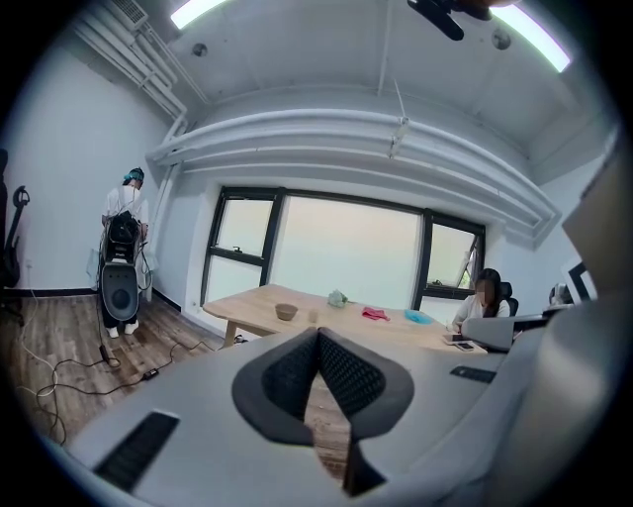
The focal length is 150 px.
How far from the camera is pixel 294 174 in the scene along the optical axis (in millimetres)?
1330

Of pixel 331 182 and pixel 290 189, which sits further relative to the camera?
pixel 290 189

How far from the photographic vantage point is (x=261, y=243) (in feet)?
5.496

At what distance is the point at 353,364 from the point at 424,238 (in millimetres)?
1725

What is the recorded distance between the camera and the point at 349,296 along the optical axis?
4.877 feet

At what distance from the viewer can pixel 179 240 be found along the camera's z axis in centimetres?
149.7

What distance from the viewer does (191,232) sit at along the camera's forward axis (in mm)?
1472

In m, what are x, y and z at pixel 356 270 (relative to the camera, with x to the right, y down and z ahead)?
(0.428, 0.218, 1.502)

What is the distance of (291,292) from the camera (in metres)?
1.130

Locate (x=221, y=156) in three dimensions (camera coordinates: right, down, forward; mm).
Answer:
(-1086, -1072, 1387)

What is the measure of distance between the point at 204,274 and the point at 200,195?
1.009 meters

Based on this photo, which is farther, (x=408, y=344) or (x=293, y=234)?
(x=293, y=234)

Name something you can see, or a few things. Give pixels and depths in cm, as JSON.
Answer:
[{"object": "bowl", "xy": [286, 311], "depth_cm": 67.9}]

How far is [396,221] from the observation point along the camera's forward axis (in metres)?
1.489

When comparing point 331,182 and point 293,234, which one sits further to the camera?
point 293,234

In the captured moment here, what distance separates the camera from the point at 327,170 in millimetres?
1283

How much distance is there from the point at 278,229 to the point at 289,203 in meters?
0.335

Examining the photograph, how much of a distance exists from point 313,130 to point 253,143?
570 millimetres
